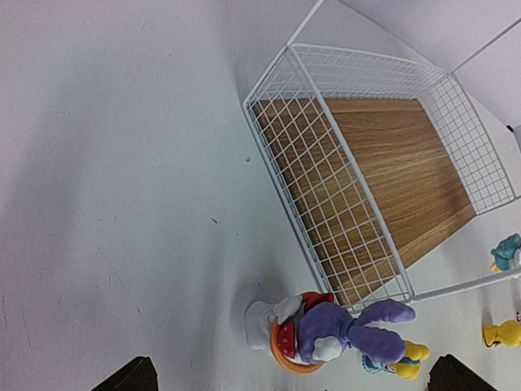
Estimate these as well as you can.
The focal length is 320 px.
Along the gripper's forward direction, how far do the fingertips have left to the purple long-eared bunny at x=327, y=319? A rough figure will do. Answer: Around 64mm.
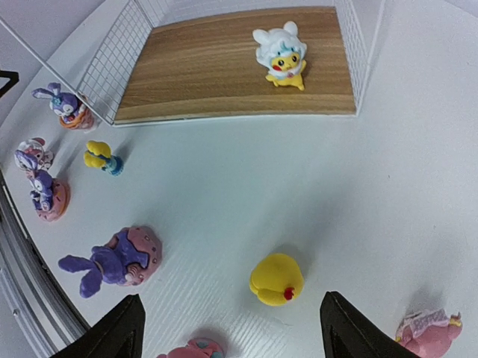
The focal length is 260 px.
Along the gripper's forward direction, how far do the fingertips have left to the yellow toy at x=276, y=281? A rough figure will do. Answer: Around 52mm.
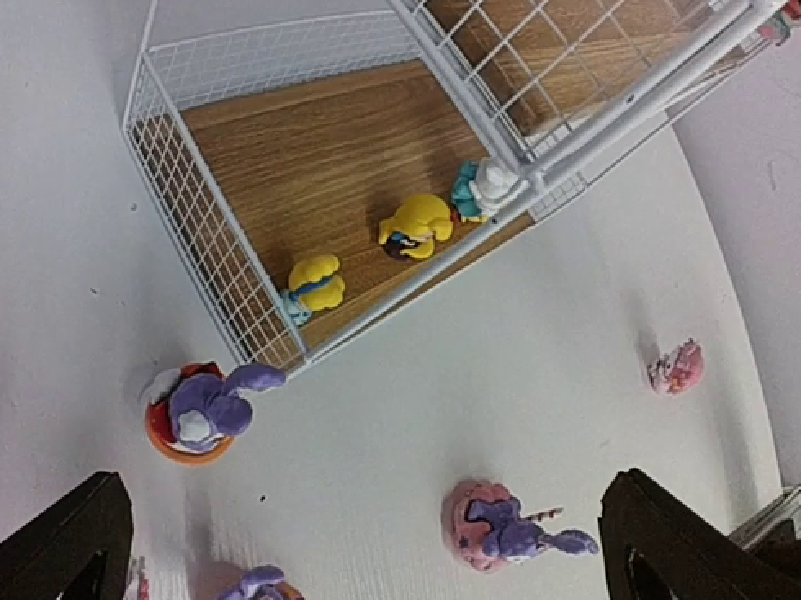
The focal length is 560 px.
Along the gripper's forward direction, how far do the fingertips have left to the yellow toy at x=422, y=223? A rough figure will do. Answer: Around 262mm.
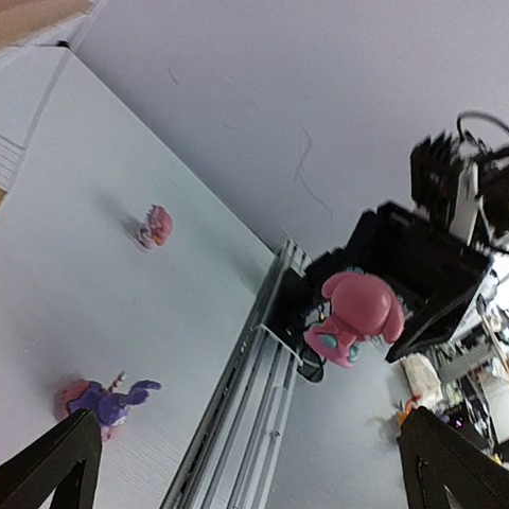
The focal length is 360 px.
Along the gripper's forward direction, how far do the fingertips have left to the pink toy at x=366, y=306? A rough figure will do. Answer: Around 105mm.
